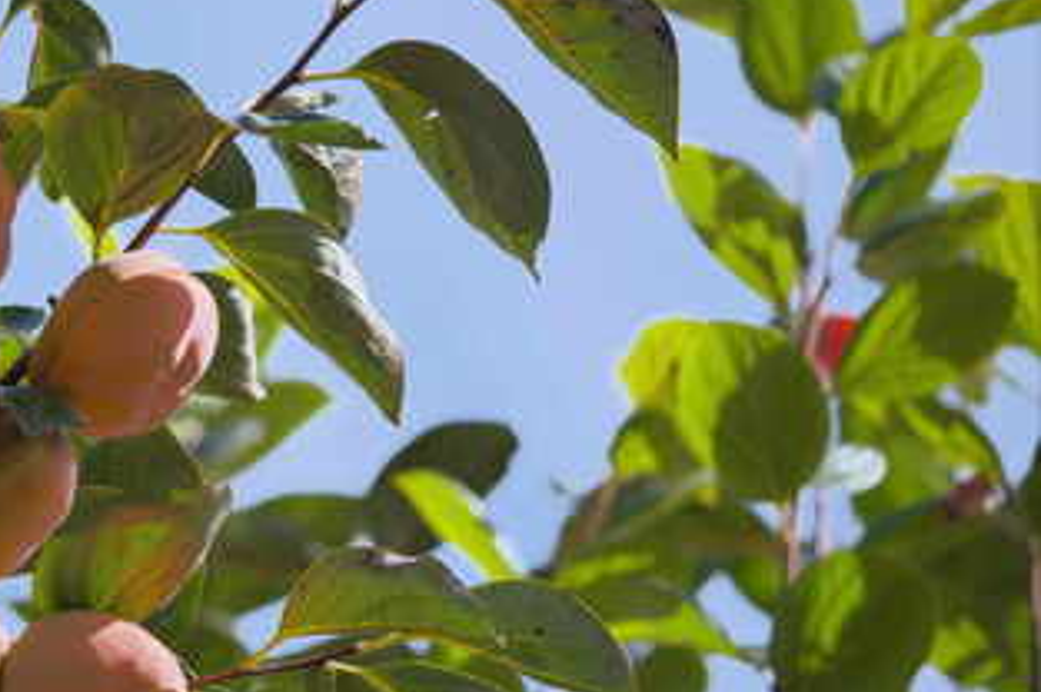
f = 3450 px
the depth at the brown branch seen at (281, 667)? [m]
1.22 meters

